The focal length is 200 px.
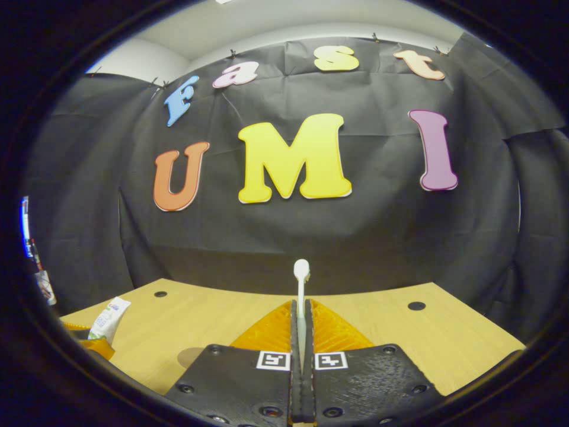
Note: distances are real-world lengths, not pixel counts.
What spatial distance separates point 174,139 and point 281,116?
1.624 feet

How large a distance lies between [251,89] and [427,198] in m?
0.798

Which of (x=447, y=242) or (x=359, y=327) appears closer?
(x=359, y=327)

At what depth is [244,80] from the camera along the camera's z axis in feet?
1.990

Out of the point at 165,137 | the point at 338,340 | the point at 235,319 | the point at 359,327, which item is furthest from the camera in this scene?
the point at 165,137

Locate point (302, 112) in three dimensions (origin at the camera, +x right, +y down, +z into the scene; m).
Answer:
(0.052, -0.395, 0.563)

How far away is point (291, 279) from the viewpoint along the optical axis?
0.570m

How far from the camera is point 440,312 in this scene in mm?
307

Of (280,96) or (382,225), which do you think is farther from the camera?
(280,96)

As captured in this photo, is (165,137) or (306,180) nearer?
(306,180)

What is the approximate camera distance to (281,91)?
1.930 feet

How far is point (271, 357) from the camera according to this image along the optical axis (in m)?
0.063

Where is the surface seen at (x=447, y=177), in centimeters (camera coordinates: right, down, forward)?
(49.9, -13.4, 41.5)

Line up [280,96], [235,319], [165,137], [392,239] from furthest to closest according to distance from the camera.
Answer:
1. [165,137]
2. [280,96]
3. [392,239]
4. [235,319]

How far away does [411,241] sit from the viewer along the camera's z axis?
477mm

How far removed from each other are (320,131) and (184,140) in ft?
1.835

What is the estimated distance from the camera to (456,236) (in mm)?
425

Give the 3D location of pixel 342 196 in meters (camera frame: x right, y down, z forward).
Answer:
(0.168, -0.058, 0.526)

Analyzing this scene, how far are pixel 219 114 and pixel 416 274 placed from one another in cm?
99.9

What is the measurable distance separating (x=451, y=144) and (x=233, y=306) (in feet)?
3.054

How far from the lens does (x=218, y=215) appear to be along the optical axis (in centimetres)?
60.9

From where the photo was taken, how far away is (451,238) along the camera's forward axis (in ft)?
1.414

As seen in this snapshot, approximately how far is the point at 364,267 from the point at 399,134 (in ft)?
1.604
